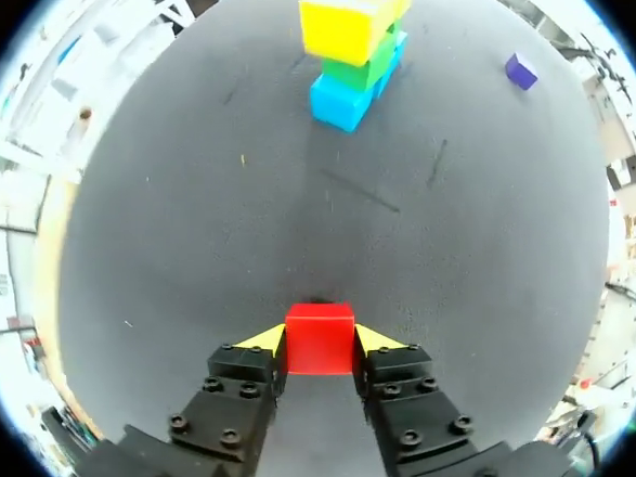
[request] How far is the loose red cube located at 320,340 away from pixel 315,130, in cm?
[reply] Around 12.8 cm.
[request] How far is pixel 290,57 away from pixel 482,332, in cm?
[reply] Around 26.5 cm.
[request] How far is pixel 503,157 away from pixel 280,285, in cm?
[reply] Around 19.8 cm.
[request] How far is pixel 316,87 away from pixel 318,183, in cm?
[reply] Around 6.0 cm.
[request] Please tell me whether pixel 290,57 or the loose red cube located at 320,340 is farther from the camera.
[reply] Pixel 290,57.
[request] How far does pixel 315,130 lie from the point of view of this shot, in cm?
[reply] Around 14.2 cm.
